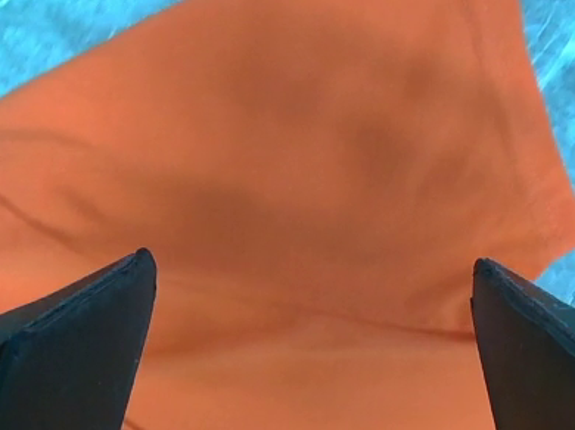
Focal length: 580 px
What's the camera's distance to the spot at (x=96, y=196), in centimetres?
20.3 cm.
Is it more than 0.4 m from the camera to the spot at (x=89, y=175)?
No.
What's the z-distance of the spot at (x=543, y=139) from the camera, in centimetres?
22.7 cm.
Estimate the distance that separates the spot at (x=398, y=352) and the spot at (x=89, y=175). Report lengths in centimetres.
14.3 cm.
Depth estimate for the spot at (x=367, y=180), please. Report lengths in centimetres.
22.0 cm.
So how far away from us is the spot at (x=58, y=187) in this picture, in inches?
7.8 in.
